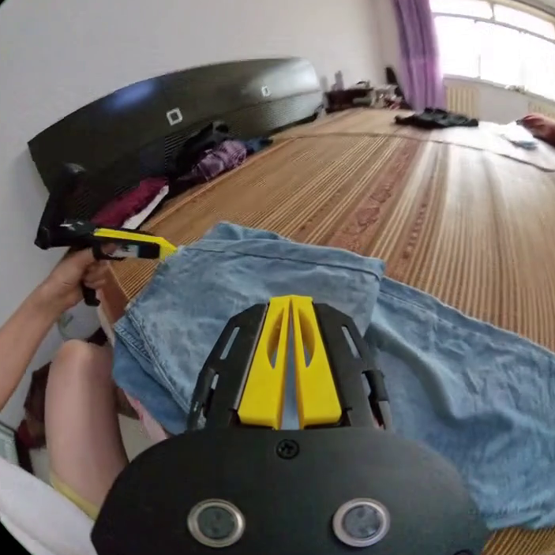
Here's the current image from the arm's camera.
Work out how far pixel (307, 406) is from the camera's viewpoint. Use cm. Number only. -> 6.1
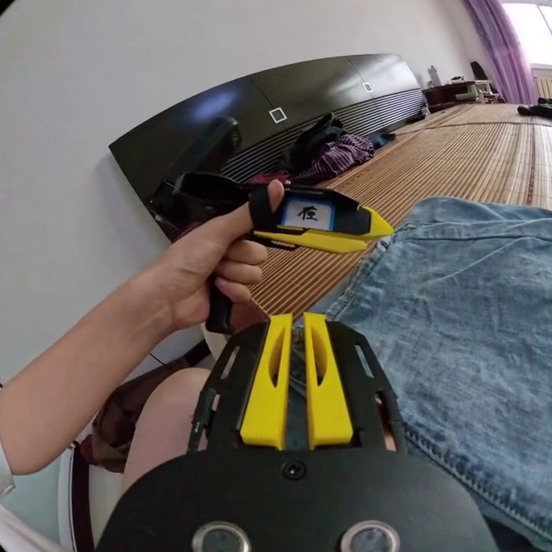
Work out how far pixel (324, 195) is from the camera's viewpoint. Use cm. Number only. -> 16.4
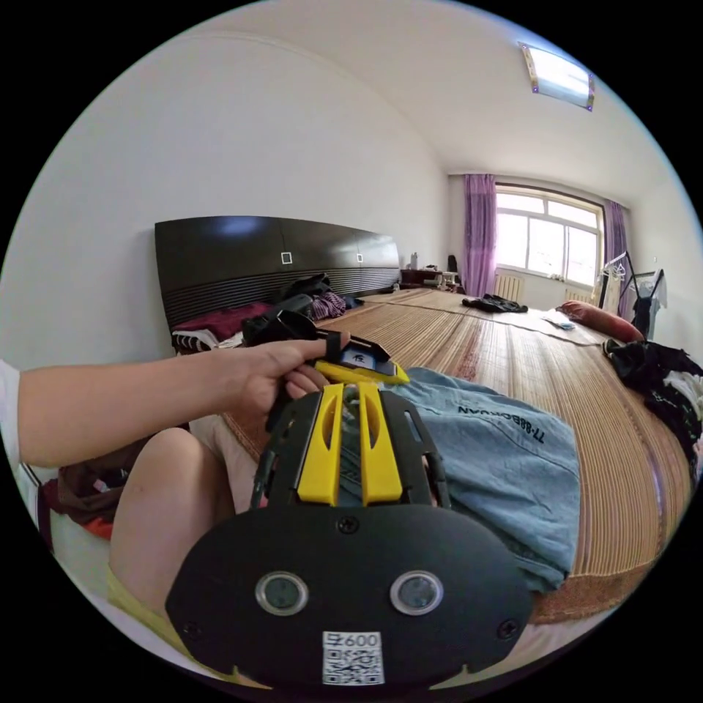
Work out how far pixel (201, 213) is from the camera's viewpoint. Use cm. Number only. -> 66.9
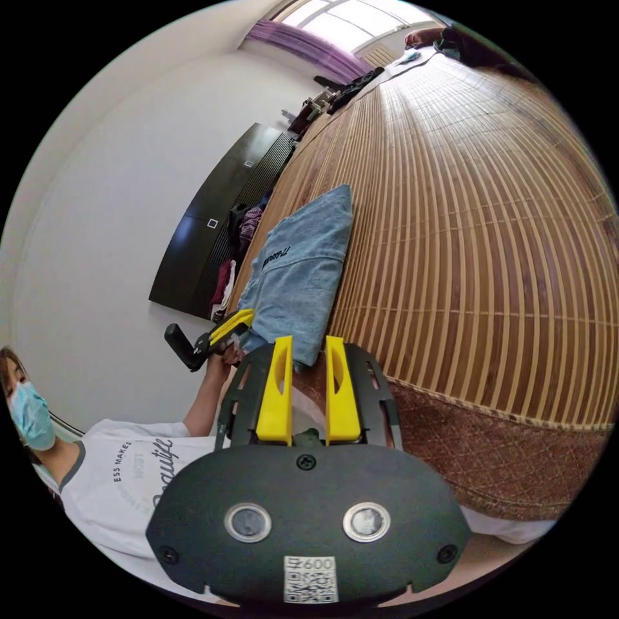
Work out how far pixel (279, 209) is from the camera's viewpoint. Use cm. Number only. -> 62.2
